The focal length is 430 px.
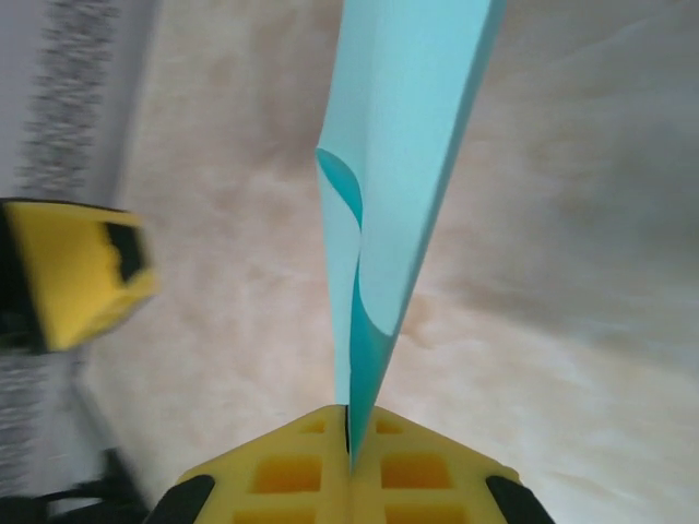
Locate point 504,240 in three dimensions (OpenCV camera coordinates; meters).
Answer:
(0.075, -0.013, 0.207)

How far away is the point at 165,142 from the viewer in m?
0.504

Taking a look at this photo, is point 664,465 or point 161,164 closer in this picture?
point 664,465

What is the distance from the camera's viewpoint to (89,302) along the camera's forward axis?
0.153 meters

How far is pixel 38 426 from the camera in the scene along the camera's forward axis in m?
0.650

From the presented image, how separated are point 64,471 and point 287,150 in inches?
24.95

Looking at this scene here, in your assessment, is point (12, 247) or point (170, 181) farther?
point (170, 181)

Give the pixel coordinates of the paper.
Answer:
(410, 121)

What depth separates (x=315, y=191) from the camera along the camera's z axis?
12.13 inches

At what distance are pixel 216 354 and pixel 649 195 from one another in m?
0.331

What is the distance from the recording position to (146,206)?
52.4 cm

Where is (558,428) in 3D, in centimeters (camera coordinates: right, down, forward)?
(8.9, 6.9, 18.2)

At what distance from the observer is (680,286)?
158 millimetres

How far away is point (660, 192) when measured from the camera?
6.52 inches

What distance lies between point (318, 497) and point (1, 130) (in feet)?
2.219

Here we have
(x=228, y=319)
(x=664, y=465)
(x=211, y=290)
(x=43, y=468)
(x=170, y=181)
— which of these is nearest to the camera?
(x=664, y=465)

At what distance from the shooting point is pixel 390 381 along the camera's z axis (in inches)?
9.65

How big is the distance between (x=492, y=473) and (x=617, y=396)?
137 millimetres
